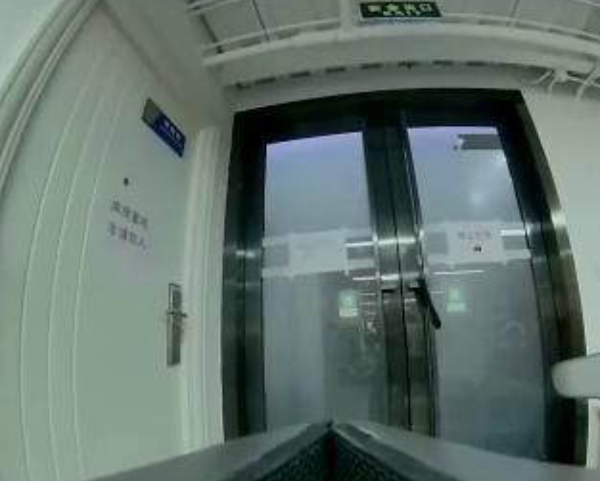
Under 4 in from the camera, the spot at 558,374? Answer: No
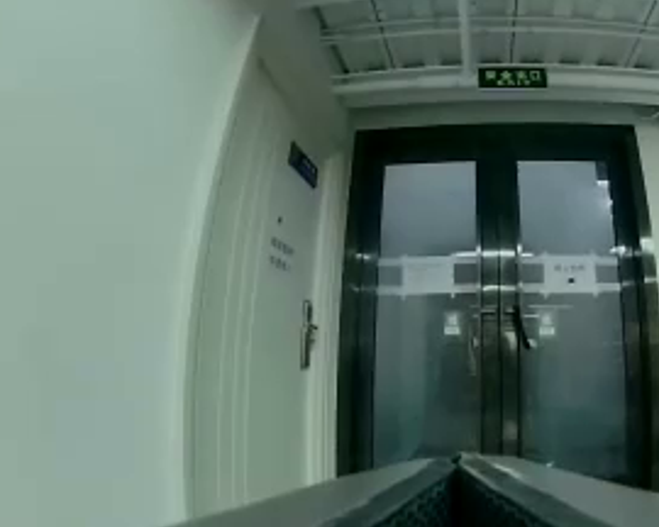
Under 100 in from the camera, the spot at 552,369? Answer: Yes
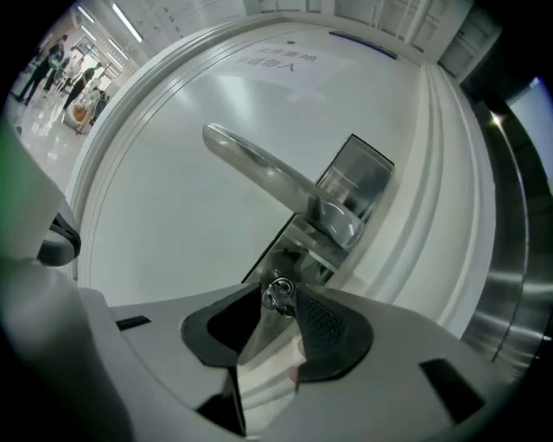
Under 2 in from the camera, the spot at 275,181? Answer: No
